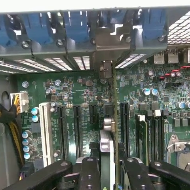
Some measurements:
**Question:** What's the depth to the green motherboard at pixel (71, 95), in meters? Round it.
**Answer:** 0.20 meters

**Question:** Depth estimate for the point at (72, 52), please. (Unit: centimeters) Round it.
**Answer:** 10 centimeters

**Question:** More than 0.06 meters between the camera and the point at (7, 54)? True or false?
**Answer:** true

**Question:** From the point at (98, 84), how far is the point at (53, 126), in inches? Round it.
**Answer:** 3 inches

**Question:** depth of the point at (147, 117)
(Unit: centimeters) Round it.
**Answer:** 19 centimeters

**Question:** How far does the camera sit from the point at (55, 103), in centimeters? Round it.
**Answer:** 20 centimeters

